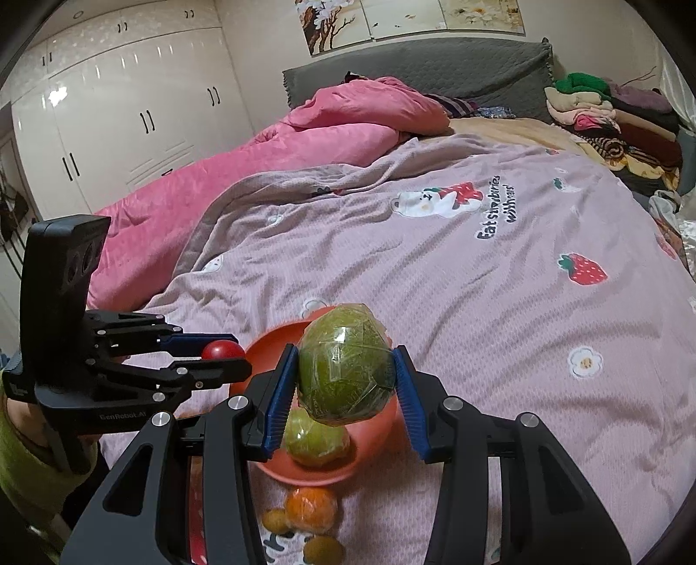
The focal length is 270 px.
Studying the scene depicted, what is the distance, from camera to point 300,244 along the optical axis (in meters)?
0.36

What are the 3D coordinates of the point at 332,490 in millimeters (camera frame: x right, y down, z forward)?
(-9, 142, 146)

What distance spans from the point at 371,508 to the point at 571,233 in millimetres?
401

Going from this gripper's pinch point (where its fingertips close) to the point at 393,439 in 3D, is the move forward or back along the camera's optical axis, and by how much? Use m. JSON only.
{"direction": "forward", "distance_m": 0.029}

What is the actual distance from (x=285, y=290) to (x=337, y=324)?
204mm

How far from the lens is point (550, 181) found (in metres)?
0.40

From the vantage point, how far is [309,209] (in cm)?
44.1

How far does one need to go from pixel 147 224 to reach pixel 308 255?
0.37 meters

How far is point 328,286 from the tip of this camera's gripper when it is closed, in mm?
167

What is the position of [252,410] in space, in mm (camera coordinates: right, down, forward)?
(-29, 39, 75)

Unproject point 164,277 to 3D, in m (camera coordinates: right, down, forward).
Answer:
(-0.327, -0.016, 0.405)

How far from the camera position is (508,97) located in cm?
116.4

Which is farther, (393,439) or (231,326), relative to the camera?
(231,326)

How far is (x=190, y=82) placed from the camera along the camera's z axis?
1640mm

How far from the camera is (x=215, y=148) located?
214.1cm

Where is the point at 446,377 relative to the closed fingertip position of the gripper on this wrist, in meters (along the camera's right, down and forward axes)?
(0.080, 0.037, 0.066)

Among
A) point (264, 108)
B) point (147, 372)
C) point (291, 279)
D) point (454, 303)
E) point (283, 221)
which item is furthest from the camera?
point (264, 108)

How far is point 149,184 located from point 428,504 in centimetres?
70.4

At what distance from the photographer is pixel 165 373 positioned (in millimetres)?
120

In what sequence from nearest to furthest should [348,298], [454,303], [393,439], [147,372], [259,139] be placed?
[147,372] < [393,439] < [454,303] < [348,298] < [259,139]

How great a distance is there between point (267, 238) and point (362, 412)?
370 mm

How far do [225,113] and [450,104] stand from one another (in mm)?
2132

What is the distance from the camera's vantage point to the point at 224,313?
0.32 metres

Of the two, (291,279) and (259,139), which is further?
(259,139)

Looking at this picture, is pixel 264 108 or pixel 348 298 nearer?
pixel 348 298

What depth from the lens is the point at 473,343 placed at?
20.5cm

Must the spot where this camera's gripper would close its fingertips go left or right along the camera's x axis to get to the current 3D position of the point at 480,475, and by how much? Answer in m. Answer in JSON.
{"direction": "right", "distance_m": 0.031}
